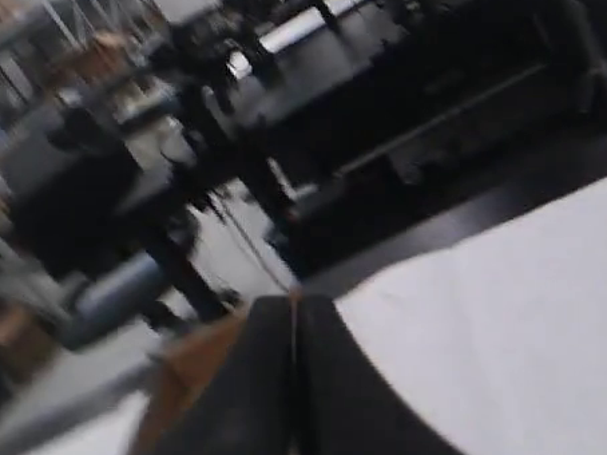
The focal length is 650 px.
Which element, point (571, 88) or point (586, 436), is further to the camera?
point (571, 88)

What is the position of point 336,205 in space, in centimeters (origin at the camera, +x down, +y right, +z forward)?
(-6.3, 9.3, 186.3)

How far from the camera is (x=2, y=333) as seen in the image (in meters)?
3.601

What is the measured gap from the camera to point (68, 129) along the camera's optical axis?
1.779 meters

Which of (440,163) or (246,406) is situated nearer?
(246,406)

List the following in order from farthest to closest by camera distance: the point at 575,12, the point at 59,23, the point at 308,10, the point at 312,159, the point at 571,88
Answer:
the point at 59,23 > the point at 308,10 > the point at 312,159 > the point at 571,88 > the point at 575,12

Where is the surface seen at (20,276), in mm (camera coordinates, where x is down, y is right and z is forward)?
(273, -1601, 3730)

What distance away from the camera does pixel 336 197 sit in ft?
6.088

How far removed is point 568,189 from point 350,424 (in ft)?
1.803

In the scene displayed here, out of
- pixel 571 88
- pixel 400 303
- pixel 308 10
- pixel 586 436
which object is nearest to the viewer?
pixel 586 436

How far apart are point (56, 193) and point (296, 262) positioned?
875 millimetres

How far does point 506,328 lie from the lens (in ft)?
1.555

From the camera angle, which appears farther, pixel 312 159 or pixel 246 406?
pixel 312 159

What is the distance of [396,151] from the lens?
1.813 m

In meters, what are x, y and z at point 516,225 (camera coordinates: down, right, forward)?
(-0.002, 0.185, 0.575)

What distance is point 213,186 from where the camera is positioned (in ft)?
5.760

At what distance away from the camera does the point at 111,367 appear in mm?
3042

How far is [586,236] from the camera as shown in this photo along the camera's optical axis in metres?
0.507

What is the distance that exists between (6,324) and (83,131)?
2.310 m

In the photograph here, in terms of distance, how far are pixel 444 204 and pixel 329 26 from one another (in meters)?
0.694

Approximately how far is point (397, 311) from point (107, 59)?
15.217 ft

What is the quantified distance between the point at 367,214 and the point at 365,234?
63 mm

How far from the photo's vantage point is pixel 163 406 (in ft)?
2.047
